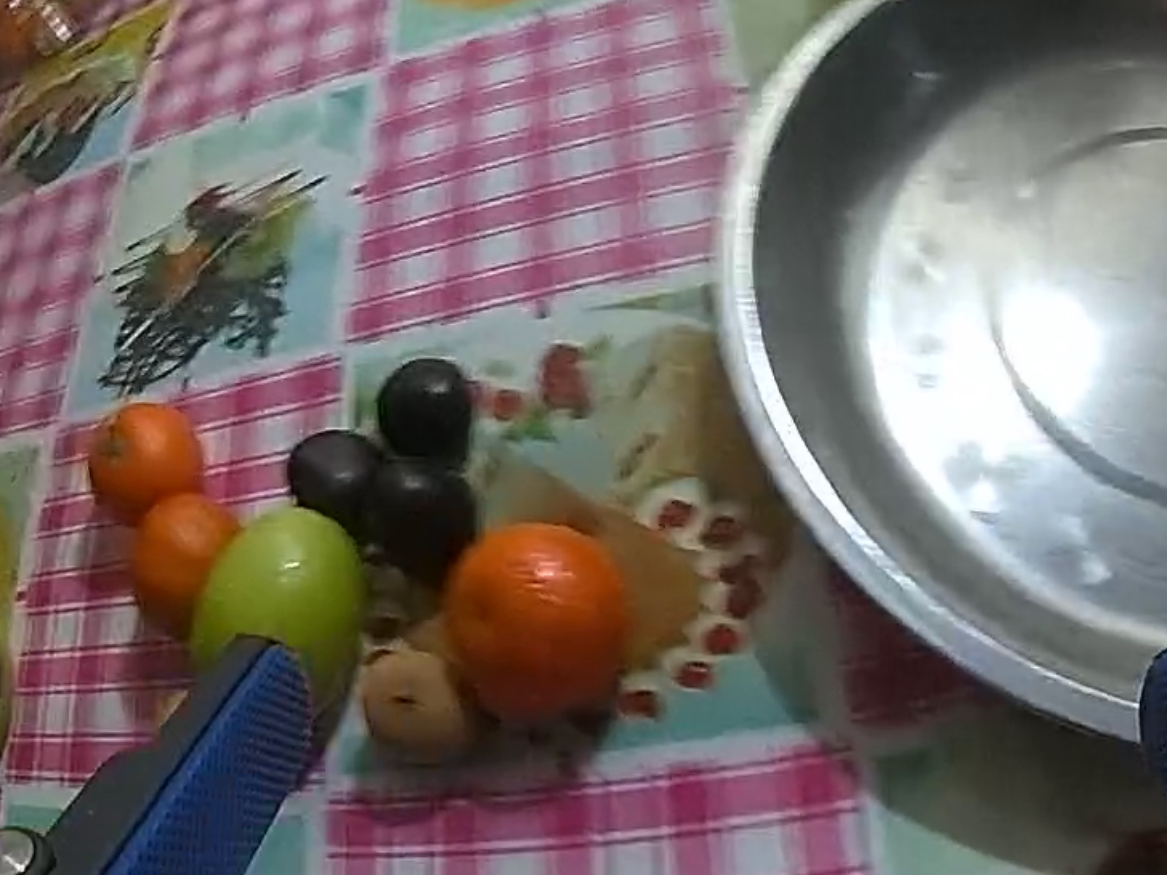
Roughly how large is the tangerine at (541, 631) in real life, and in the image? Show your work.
Physical span ≈ 3.9 cm
Edge pixels: (515, 524), (562, 713)
Apparent span = √((562 - 515)² + (713 - 524)²) = 195 px
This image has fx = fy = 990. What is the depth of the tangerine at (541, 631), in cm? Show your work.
Depth = focal length · physical span / apparent span = 990 · 3.9 / 195 = 19.8 cm
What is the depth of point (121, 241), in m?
0.32
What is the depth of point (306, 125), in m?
0.32
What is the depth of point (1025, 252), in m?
0.23
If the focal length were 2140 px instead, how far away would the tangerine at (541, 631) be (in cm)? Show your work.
Depth = focal length · physical span / apparent span = 2140 · 3.9 / 195 = 42.8 cm
